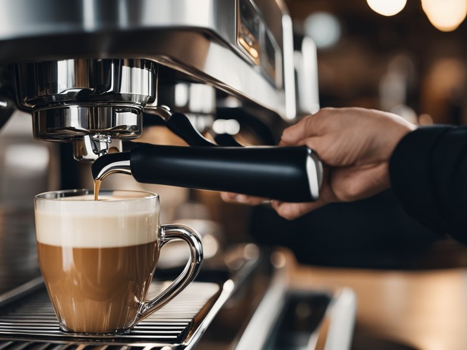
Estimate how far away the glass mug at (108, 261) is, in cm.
41.9
